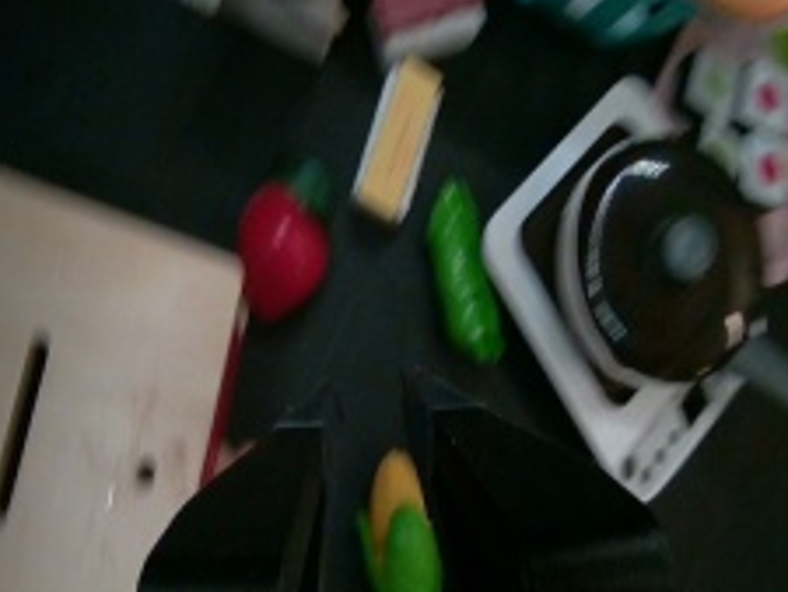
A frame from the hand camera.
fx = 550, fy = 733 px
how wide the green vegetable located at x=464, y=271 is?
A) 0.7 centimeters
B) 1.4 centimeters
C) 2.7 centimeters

C) 2.7 centimeters

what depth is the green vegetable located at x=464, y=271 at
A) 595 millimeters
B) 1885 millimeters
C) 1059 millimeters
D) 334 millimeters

D) 334 millimeters

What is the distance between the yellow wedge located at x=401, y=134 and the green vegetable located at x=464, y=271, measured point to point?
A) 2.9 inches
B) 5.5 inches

A) 2.9 inches

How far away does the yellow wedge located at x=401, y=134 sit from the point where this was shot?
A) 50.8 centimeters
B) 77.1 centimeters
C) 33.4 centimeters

C) 33.4 centimeters

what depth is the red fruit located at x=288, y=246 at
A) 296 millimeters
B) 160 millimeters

A) 296 millimeters

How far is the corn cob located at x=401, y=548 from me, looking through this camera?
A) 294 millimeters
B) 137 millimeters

A) 294 millimeters

